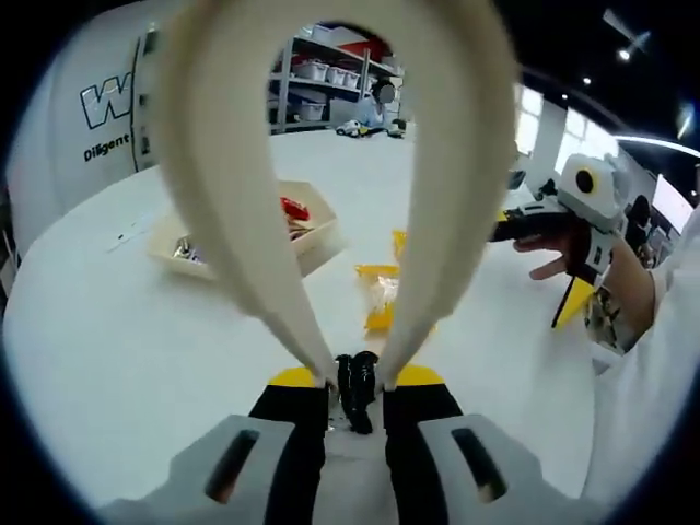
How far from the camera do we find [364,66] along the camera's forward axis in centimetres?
247.9

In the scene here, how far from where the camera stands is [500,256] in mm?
271

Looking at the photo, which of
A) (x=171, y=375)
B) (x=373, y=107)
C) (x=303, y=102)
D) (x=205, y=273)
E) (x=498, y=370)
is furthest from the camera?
(x=303, y=102)

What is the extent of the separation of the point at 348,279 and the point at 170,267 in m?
0.176

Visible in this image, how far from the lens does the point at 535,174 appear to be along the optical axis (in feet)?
11.603

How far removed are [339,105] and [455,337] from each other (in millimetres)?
2634

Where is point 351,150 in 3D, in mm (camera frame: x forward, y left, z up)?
(708, 11, 374)

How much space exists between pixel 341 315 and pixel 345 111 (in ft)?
8.388

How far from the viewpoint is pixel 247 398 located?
0.353 feet

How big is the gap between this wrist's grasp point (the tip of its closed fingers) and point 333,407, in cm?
3.4

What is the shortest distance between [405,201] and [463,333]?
260mm

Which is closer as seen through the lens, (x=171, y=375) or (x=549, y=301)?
(x=171, y=375)

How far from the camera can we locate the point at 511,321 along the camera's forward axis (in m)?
0.178

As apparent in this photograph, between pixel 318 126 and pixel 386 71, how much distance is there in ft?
6.446

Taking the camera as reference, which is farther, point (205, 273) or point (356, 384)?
point (205, 273)

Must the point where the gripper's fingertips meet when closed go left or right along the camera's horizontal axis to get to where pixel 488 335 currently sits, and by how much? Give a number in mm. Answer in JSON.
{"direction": "right", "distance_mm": 115}

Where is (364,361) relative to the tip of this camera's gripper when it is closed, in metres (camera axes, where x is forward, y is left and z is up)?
(-0.009, -0.008, -0.002)

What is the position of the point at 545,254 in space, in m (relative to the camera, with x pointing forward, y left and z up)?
(0.301, -0.331, 0.014)

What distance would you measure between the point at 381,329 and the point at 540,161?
18.057 feet

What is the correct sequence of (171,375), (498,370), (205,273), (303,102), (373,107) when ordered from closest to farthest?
(171,375) → (498,370) → (205,273) → (373,107) → (303,102)

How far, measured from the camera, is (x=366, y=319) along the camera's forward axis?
0.157m

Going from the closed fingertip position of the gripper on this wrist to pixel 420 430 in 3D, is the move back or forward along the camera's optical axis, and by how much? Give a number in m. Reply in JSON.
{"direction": "back", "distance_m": 0.072}

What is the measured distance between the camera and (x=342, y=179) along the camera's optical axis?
1.398 feet

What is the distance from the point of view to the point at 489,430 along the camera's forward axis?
0.046m

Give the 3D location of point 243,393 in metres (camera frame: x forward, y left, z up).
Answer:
(0.110, 0.066, -0.078)

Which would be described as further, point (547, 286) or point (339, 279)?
point (547, 286)

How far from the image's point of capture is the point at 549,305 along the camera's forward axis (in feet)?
0.655
